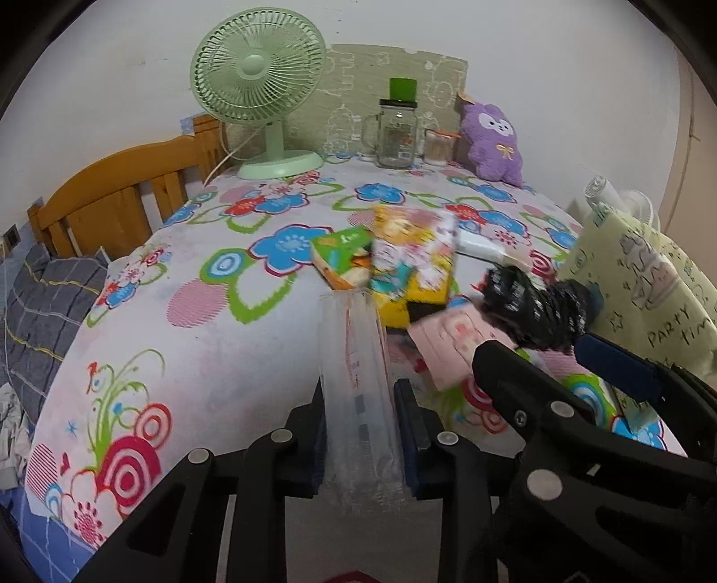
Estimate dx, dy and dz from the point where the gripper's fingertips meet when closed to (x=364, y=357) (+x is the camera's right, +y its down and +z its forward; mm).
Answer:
(2, -17, -19)

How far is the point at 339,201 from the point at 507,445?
1.082 feet

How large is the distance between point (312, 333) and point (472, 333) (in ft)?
0.331

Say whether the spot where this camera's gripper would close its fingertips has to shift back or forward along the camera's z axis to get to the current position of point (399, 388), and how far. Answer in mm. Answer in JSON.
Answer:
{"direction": "back", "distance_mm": 25}

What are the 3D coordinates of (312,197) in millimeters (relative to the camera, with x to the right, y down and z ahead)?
(-68, -159, 355)

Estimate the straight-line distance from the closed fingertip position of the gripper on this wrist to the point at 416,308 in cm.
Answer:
5.7

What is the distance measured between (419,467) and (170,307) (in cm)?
22.0

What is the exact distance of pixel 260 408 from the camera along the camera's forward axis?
0.138 metres

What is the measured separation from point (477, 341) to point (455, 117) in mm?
641

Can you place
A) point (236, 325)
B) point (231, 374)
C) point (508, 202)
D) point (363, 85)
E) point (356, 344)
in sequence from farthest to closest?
point (363, 85) > point (508, 202) > point (236, 325) > point (231, 374) > point (356, 344)

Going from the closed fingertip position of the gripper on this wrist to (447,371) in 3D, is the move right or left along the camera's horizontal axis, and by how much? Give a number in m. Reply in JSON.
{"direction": "right", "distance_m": 0.047}

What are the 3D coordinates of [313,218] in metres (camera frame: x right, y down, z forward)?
(-0.055, -0.111, 0.306)

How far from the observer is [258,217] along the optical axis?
31.0 cm

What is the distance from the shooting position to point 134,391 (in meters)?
0.133

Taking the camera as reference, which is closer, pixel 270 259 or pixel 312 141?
pixel 270 259

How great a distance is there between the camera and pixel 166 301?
19.7cm

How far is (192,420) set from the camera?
12.7 centimetres

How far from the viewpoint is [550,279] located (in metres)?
0.238

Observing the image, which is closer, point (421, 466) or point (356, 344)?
point (421, 466)

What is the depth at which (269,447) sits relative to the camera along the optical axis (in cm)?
7.3

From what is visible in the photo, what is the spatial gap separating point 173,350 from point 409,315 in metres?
0.163

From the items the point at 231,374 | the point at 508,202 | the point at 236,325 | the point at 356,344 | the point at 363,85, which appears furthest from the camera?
the point at 363,85

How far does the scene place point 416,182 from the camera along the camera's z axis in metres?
0.424

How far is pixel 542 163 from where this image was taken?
1.941 ft

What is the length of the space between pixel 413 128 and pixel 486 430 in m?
0.515

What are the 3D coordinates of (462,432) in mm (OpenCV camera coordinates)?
(54, 63, 130)

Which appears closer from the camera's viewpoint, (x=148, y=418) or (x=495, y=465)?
(x=495, y=465)
